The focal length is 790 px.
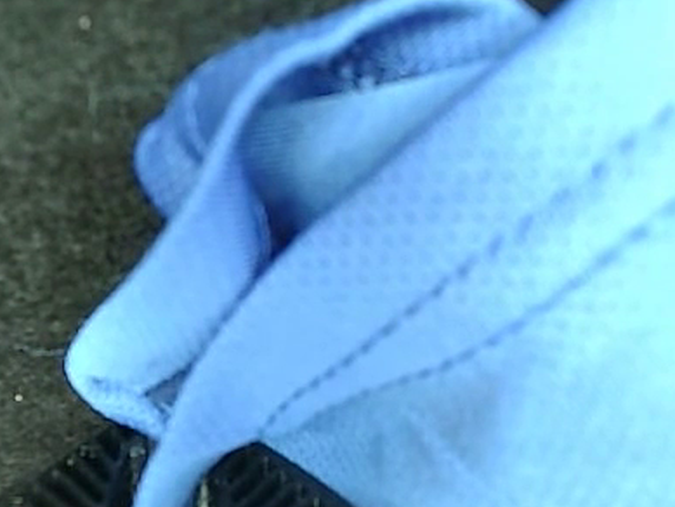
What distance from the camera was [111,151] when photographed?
0.320 ft

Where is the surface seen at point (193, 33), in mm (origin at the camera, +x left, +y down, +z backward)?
(17, -25, -92)

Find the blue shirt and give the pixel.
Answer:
[484,301]

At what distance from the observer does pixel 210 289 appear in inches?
3.83

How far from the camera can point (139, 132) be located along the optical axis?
97 millimetres

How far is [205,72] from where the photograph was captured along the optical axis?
92 mm

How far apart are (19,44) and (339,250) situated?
1.72 inches

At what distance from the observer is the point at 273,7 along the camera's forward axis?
92mm

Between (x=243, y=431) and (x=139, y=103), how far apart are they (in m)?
0.05

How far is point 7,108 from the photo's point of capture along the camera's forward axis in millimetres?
91

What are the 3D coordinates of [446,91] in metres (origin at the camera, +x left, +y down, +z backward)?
(-0.012, -0.018, -0.092)

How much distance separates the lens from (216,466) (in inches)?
4.37

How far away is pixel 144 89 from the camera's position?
3.70 inches

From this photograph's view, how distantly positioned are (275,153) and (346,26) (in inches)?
0.64
